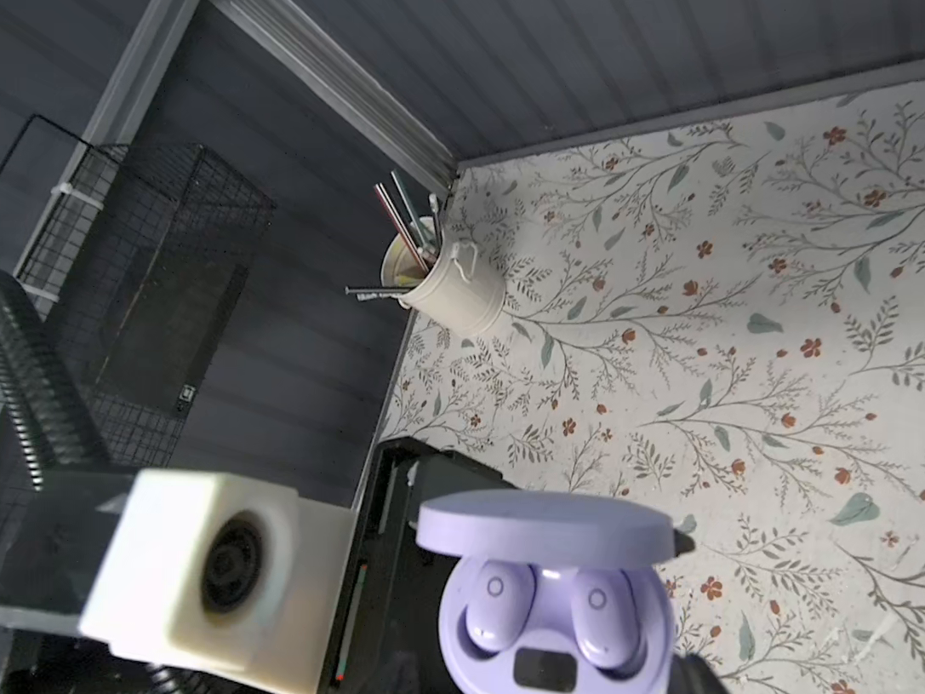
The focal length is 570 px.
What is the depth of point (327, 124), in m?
0.722
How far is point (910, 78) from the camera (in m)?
0.506
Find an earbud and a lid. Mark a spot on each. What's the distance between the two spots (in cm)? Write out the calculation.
Earbud: pixel (602, 592), depth ~ 13.0 cm
Lid: pixel (545, 528), depth ~ 11.6 cm
Offset across the image ~ 2.1 cm
Depth offset = 13.0 - 11.6 = 1.4 cm
Distance = sqrt(offset across the image**2 + depth offset**2) = sqrt(2.1**2 + 1.4**2) = 2.5 cm
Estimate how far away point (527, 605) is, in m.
0.139
